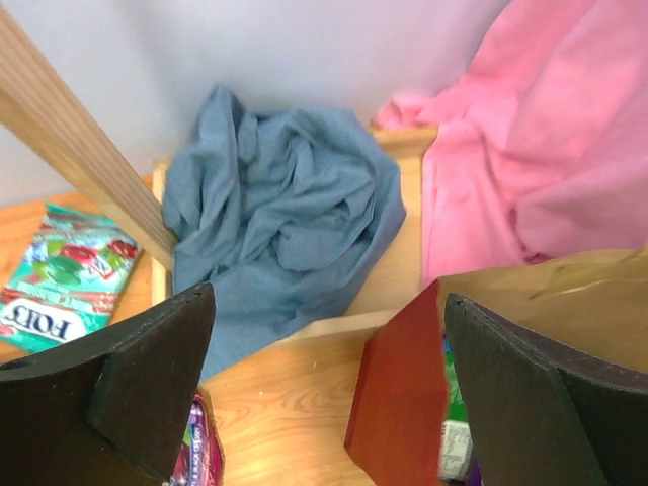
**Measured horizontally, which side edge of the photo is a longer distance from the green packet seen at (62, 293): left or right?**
right

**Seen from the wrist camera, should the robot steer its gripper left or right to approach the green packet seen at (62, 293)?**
left

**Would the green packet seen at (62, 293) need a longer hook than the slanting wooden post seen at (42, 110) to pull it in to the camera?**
yes

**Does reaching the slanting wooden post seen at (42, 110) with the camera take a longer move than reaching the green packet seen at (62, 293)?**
no

